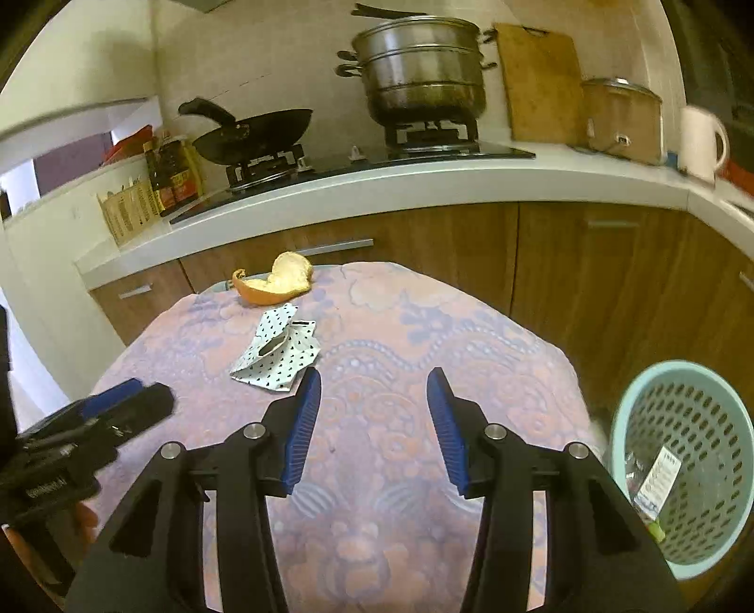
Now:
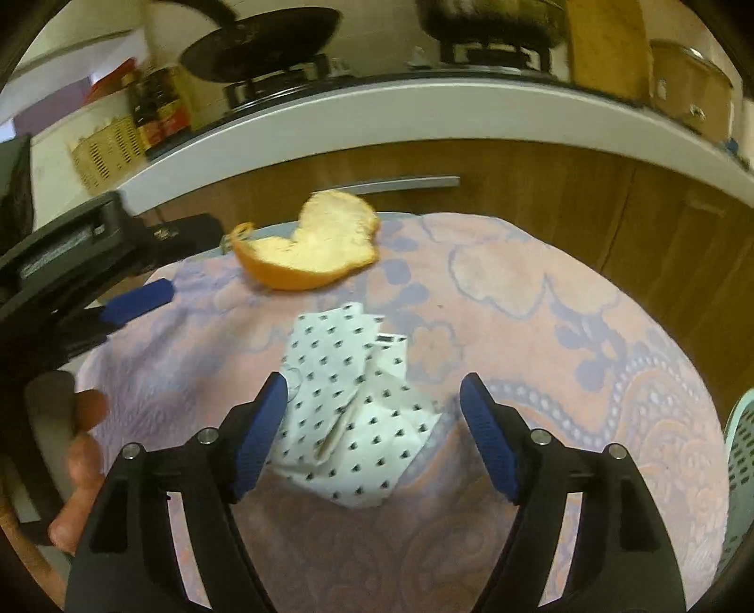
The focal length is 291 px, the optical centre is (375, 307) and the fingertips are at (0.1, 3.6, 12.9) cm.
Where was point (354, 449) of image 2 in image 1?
[281, 366]
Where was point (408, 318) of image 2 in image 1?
[319, 315]
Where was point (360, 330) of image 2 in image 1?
[288, 313]
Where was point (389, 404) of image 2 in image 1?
[300, 348]
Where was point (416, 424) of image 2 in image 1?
[310, 353]
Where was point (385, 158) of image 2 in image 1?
[328, 230]
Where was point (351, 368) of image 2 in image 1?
[281, 326]
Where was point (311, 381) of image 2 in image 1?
[264, 337]
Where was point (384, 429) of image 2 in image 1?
[295, 358]
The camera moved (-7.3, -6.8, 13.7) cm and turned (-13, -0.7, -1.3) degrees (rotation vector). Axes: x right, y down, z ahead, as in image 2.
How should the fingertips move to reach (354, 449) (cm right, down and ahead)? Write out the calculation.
In image 1: (281, 366)
Lens distortion: small
Corrected for the turn = (281, 366) rotated by (13, 0.7, 1.3) degrees = (286, 297)
Shift in y = 297 − 449 = -152 px
Pixels from centre = 297 − 307 = -10 px
Depth = (focal length × move down − pixels from centre × move ahead) ÷ shift = (291 × (-6.8) − (-10) × 13.7) ÷ (-152) = (-1978.8 − (-137)) ÷ (-152) = -1841.8 ÷ (-152) = 12.1 cm
Right of the camera ≈ -1.0 cm
Down from the camera ≈ 6.4 cm
Offset = (right, down, depth) − fingertips = (-1.0, 6.4, 12.1) − (0.1, 3.6, 12.9) = (-1.1, 2.8, -0.8) cm
Is that point where the fingertips would close? no
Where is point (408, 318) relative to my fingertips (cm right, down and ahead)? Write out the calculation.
In image 1: (319, 315)
Lens distortion: small
Corrected for the turn = (319, 315) rotated by (13, 0.7, 1.3) degrees = (322, 247)
Shift in x = 322 − 408 = -86 px
Pixels from centre = 322 − 375 = -53 px
Depth = (focal length × move right − pixels from centre × move ahead) ÷ shift = (291 × (-7.3) − (-53) × 13.7) ÷ (-86) = (-2124.3 − (-726.1)) ÷ (-86) = -1398.2 ÷ (-86) = 16.3 cm
Right of the camera = (x − centre x) × depth ÷ focal length = (408 − 375) × 16.3 ÷ 291 = 1.8 cm
Down from the camera = (y − centre y) × depth ÷ focal length = (318 − 307) × 16.3 ÷ 291 = 0.6 cm
Offset = (right, down, depth) − fingertips = (1.8, 0.6, 16.3) − (0.1, 3.6, 12.9) = (1.7, -3.0, 3.4) cm
Is that point where the fingertips would close? no
